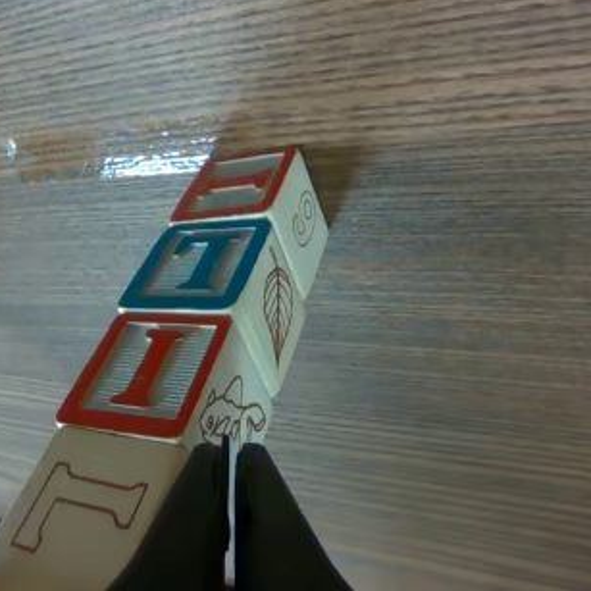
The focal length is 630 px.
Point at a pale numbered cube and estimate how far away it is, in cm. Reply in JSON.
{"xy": [251, 185], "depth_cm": 16.0}
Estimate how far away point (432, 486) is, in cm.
25.8
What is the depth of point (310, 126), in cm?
16.2
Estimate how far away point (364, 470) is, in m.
0.268
